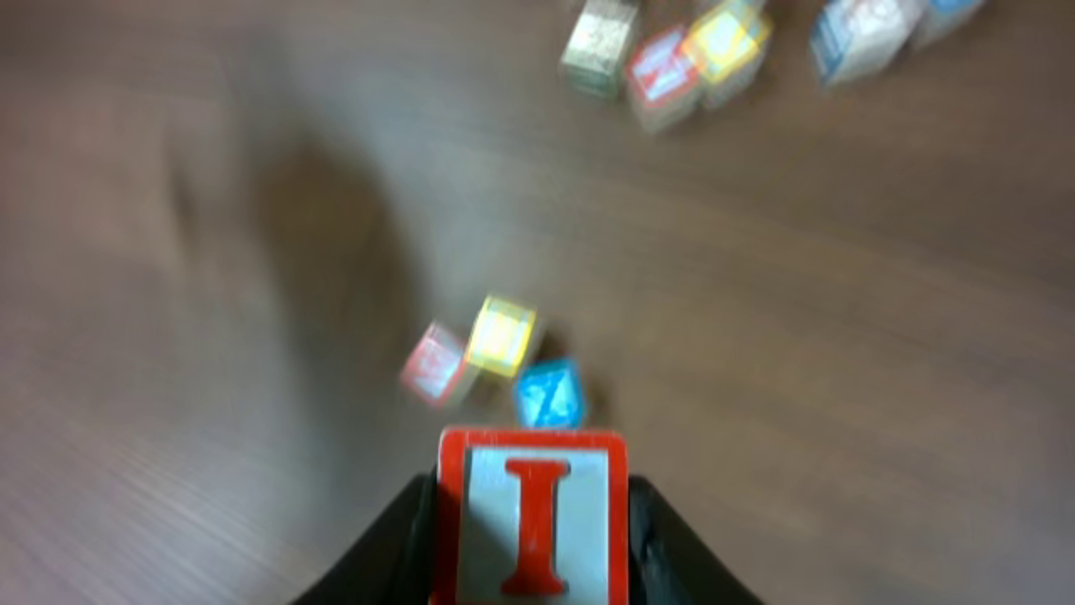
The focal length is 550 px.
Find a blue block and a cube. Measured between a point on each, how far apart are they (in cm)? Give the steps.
Blue block: at (550, 400), depth ≈ 27.2 cm
Cube: at (864, 27), depth ≈ 25.7 cm
Difference in the image plane ≈ 23.4 cm
Depth difference = 27.2 - 25.7 = 1.5 cm
Distance = √(difference in the image plane² + depth difference²) = √(23.4² + 1.5²) = 23.4 cm
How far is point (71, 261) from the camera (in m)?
0.405
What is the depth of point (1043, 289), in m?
0.252
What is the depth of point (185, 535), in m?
0.350
